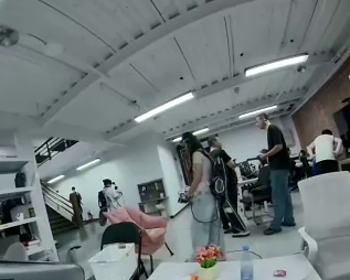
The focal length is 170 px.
Tell me how far into the scene the flower at (207, 258) sits, measured from the camera.

The camera is 2.6 feet from the flower at (207, 258).

closest to cam between the surface at (263, 213) and the surface at (173, 211)?

the surface at (263, 213)

What depth would a depth sensor at the camera report for the surface at (116, 65)?

That's 7.1 feet.

Estimate how far the surface at (24, 192) lies from the flower at (207, 258) in the physical scene.

7.5 feet

